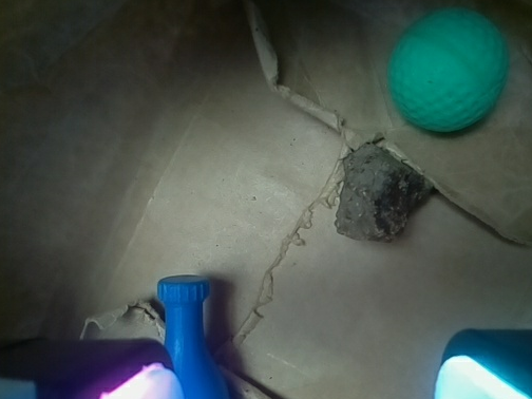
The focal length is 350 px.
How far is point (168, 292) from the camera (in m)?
0.118
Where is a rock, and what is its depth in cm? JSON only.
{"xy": [377, 192], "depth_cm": 10.7}
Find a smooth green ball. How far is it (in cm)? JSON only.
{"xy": [449, 70], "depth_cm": 10.6}
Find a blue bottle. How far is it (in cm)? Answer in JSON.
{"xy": [196, 383], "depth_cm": 12.0}
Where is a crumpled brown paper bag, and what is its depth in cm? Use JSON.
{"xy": [188, 192], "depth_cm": 14.7}
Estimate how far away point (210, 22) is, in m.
0.140
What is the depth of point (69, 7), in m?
0.088
